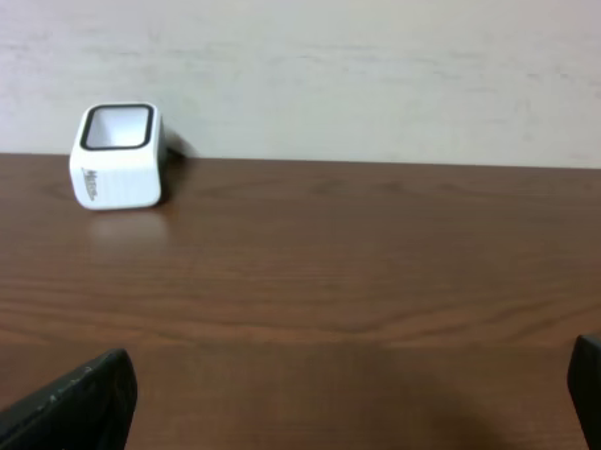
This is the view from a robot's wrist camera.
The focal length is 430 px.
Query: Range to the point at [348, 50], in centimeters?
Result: 53.7 centimeters
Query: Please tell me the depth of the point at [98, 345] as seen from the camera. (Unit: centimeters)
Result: 32.7 centimeters
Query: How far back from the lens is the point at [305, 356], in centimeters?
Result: 30.7 centimeters
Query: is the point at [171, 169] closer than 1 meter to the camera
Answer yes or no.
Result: yes
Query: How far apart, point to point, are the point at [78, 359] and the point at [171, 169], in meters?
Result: 0.326 meters
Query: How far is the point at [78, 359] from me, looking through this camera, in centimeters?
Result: 31.5 centimeters
